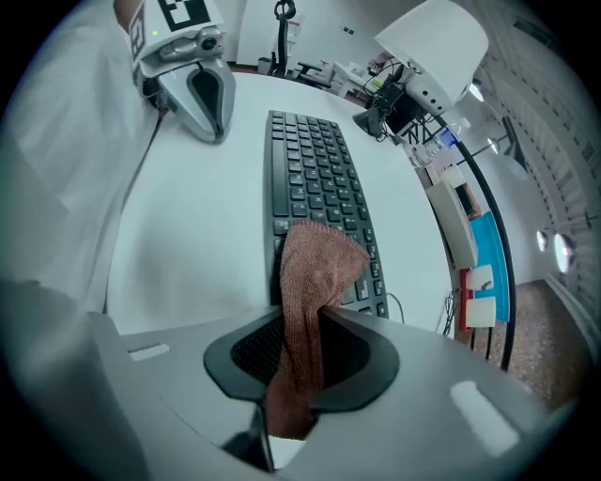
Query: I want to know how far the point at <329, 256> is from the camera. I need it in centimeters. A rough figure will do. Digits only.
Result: 11
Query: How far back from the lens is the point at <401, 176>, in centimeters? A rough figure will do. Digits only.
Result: 28
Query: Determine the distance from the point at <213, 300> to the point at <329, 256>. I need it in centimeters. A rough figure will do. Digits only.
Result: 11
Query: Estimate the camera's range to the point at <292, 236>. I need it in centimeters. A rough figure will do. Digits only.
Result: 12
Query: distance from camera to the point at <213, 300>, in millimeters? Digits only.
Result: 111
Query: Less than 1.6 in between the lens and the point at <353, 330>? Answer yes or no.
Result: No.
